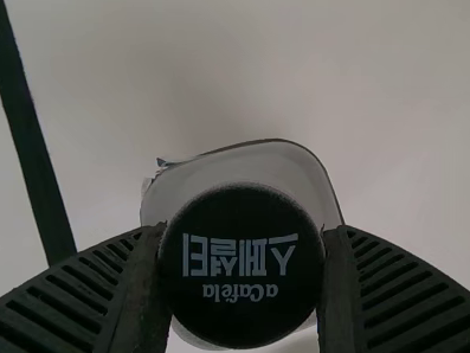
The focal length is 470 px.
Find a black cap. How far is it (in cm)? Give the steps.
Position in the image: (243, 246)
Edges: (159, 265), (321, 265)
Apparent span = 321 - 159 = 162 px
Actual span ~ 3.7 cm
Depth = focal length * actual span / apparent span = 470 * 3.7 / 162 = 10.7 cm
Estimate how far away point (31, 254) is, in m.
0.288
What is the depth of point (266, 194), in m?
0.104
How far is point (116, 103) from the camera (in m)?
0.289
